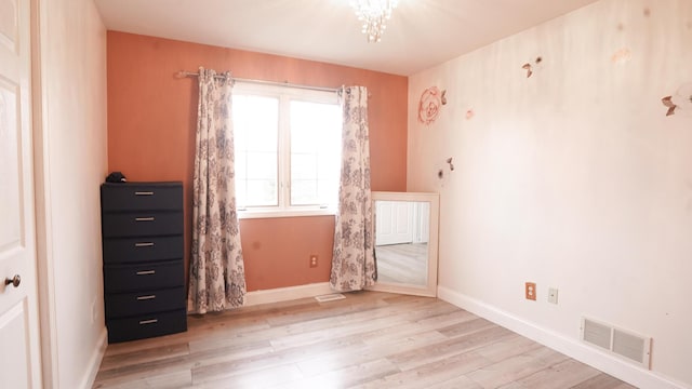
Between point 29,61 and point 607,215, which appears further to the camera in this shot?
point 607,215

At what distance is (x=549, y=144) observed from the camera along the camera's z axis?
2.66 meters

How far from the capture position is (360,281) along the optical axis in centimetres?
375

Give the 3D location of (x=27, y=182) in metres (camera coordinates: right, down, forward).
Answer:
(-1.24, -0.05, 1.38)

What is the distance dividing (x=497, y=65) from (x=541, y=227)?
4.67 feet

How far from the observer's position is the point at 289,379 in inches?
87.0

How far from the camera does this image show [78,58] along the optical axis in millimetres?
2031

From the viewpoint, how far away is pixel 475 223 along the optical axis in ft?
10.9

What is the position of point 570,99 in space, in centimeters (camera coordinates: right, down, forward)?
(160, -67, 252)

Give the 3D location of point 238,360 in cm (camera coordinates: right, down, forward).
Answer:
(-74, 114, 243)

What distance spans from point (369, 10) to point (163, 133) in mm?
2023

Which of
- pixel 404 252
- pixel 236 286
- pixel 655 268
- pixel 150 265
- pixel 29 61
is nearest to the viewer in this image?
pixel 29 61

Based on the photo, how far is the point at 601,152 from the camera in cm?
235

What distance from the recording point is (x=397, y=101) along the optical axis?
4098mm

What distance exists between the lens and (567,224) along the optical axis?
2.56m

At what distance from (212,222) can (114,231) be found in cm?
73

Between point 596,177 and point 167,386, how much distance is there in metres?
3.04

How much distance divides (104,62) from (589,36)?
357 cm

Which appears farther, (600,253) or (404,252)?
(404,252)

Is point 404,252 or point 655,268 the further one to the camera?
point 404,252

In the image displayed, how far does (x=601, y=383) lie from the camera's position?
2.20 metres

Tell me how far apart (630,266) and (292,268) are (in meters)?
2.73

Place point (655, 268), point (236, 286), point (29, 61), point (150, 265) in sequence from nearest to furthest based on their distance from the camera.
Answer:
point (29, 61)
point (655, 268)
point (150, 265)
point (236, 286)
